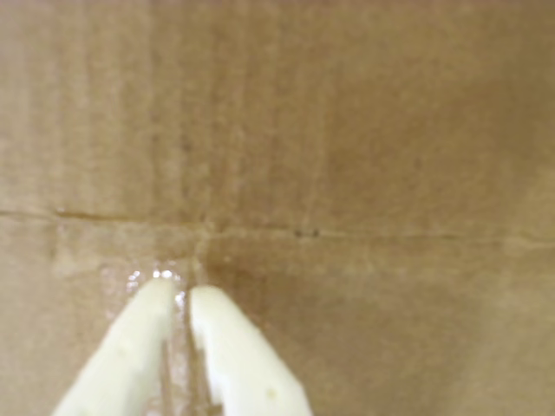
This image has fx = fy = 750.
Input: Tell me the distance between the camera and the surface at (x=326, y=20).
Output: Around 9.1 centimetres.
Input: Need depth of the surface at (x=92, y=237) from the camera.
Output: I'd say 10.1 centimetres.
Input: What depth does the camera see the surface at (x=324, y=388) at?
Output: It's roughly 11.8 centimetres from the lens.
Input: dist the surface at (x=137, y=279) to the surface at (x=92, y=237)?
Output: About 0.9 centimetres.
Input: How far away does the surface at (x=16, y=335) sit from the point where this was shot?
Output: Approximately 10.8 centimetres.
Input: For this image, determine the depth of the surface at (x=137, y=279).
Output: That's 10.4 centimetres.
